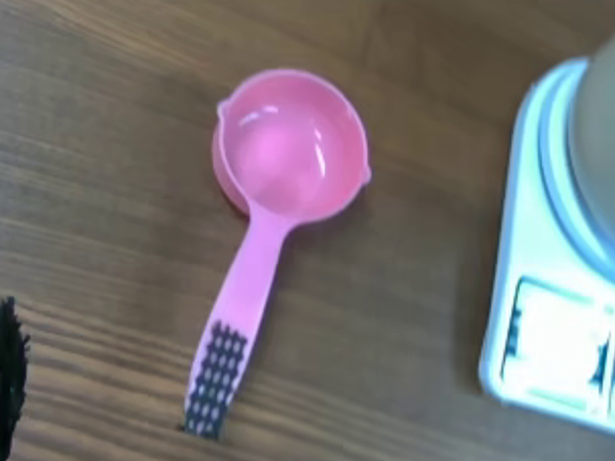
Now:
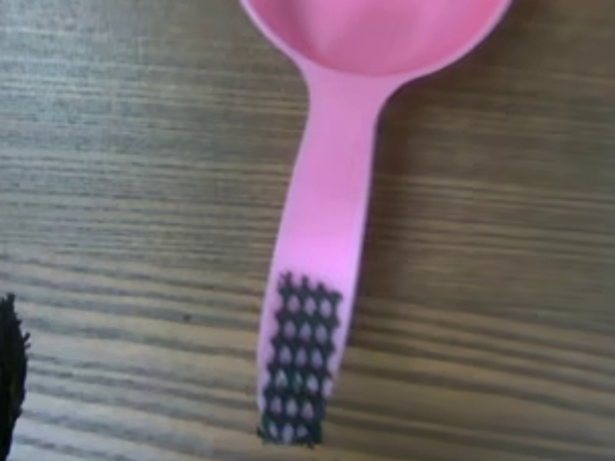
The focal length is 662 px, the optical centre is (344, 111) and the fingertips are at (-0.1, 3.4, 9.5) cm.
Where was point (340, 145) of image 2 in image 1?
[262, 250]
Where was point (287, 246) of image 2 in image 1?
[220, 306]
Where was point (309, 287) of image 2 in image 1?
[229, 332]
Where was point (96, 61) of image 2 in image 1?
[98, 179]
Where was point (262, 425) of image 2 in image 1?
[185, 420]
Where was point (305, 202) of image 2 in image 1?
[237, 280]
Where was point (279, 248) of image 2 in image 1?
[216, 307]
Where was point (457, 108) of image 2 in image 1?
[312, 255]
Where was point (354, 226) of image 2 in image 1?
[261, 302]
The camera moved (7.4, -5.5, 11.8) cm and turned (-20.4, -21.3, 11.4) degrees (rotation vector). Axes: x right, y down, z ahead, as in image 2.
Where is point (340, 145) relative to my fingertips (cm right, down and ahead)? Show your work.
Match in image 1: (262, 250)
Lens distortion: small
With the camera's turn undone = (262, 250) rotated by (20.4, 21.3, -11.4) degrees = (518, -1)
Parallax in x = 518 - 340 = 178 px
Pixels from centre = 518 - 344 = 174 px
Depth = (focal length * move right - pixels from centre * move ahead) / parallax = (662 * 7.4 - 174 * 11.8) / 178 = (4898.8 - 2053.2) / 178 = 2845.6 / 178 = 16.0 cm
Right of the camera = (x - centre x) * depth / focal length = (340 - 344) * 16.0 / 662 = -0.1 cm
Down from the camera = (y - centre y) * depth / focal length = (145 - 111) * 16.0 / 662 = 0.8 cm
Offset = (right, down, depth) - fingertips = (-0.1, 0.8, 16.0) - (-0.1, 3.4, 9.5) = (0.0, -2.6, 6.5) cm
Between the fingers? no
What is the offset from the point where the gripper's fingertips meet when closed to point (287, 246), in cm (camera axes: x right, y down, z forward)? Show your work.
Match in image 1: (220, 306)
Lens distortion: small
With the camera's turn undone = (220, 306) rotated by (20.4, 21.3, -11.4) degrees = (486, 60)
Parallax in x = 486 - 287 = 199 px
Pixels from centre = 486 - 344 = 142 px
Depth = (focal length * move right - pixels from centre * move ahead) / parallax = (662 * 7.4 - 142 * 11.8) / 199 = (4898.8 - 1675.6) / 199 = 3223.2 / 199 = 16.2 cm
Right of the camera = (x - centre x) * depth / focal length = (287 - 344) * 16.2 / 662 = -1.4 cm
Down from the camera = (y - centre y) * depth / focal length = (246 - 111) * 16.2 / 662 = 3.3 cm
Offset = (right, down, depth) - fingertips = (-1.4, 3.3, 16.2) - (-0.1, 3.4, 9.5) = (-1.3, -0.1, 6.7) cm
Between the fingers? no
